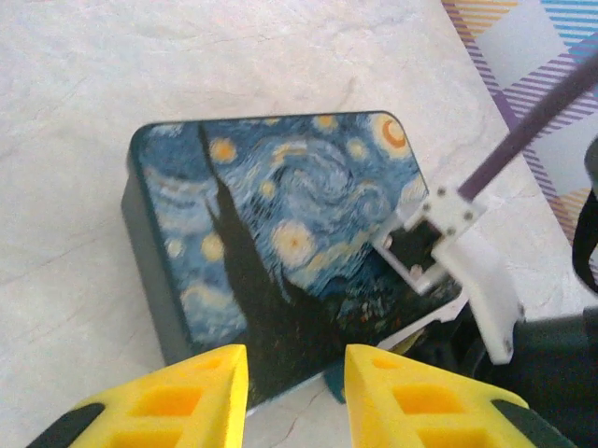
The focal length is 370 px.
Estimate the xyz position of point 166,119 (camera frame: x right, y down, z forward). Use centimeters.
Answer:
(-8.5, -7.1, 24.5)

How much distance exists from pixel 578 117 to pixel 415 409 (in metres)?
0.571

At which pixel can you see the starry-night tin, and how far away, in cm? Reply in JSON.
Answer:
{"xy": [280, 243], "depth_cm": 17.5}

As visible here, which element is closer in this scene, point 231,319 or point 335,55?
point 231,319

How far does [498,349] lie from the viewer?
0.492 ft

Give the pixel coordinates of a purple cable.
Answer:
(533, 116)

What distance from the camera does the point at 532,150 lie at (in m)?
0.536

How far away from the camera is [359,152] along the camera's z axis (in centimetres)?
21.7

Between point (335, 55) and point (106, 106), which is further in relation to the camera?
point (335, 55)

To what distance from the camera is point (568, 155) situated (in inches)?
19.85

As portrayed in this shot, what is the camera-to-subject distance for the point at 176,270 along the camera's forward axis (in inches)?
5.83

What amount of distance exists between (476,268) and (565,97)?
0.075 metres

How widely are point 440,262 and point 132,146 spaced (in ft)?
0.458

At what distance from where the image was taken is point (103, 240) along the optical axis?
0.672ft

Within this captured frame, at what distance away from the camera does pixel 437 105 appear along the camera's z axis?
41.5 cm

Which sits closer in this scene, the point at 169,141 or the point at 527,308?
the point at 169,141

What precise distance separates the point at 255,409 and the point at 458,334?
100mm

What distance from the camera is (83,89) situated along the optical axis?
224 mm

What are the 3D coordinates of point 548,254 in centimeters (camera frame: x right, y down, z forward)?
(30.7, 3.5, 43.8)
